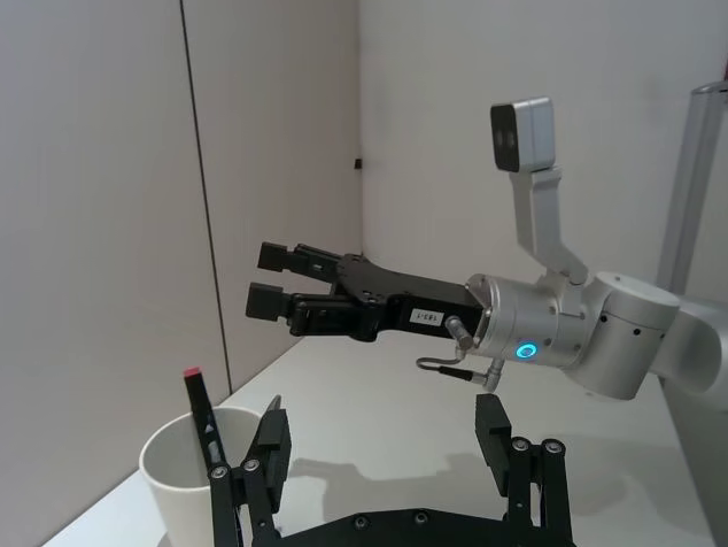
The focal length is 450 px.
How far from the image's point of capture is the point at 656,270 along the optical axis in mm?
702

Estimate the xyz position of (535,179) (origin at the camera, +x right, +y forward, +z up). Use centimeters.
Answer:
(10.0, 26.3, 5.5)

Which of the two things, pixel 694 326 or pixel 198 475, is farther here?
pixel 198 475

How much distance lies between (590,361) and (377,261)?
0.595 m

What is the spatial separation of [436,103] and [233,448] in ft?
2.027

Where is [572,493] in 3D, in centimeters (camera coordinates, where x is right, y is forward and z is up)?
(19.4, 42.1, -20.5)

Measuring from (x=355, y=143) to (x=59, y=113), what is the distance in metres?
0.532

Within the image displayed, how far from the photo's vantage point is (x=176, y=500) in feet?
0.923

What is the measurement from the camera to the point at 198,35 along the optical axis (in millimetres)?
461

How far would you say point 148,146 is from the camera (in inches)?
16.65

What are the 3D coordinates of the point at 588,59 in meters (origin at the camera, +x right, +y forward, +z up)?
(0.327, 0.648, 0.312)

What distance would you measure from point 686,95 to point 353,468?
2.151ft

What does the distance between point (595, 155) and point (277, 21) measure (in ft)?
1.638

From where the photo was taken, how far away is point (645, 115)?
0.643 meters

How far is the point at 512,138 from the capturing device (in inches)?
10.25

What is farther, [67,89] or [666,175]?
[666,175]

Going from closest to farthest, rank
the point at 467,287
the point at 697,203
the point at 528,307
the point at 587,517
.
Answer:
the point at 528,307 → the point at 467,287 → the point at 587,517 → the point at 697,203

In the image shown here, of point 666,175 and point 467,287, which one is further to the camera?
point 666,175

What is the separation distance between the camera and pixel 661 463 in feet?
1.501

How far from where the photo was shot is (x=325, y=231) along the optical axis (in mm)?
753

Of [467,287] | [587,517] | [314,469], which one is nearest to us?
[467,287]

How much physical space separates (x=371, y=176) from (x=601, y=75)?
1.301 ft

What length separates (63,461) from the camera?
0.376 m
